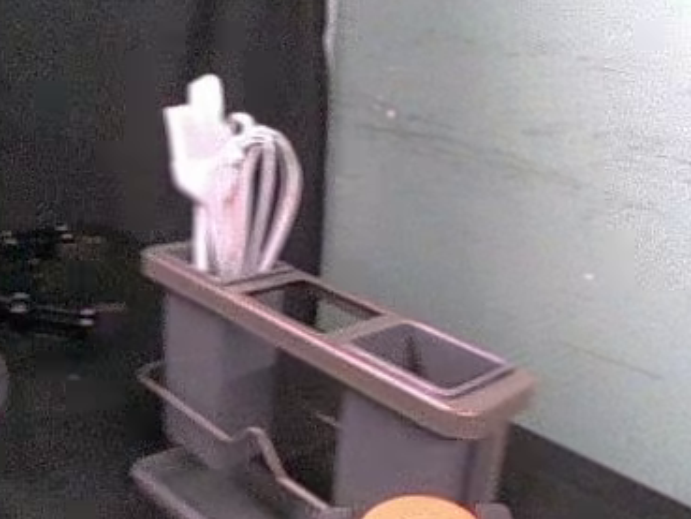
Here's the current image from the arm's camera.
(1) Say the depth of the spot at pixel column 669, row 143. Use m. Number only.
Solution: 0.780
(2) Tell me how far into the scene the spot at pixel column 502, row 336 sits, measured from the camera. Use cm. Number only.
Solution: 97.4
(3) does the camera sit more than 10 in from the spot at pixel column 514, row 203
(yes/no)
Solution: Yes.
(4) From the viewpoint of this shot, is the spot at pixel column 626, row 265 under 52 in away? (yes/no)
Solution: Yes.
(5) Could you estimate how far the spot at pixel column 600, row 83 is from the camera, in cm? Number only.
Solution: 81.8
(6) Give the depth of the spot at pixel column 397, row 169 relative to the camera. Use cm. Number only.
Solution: 103.8
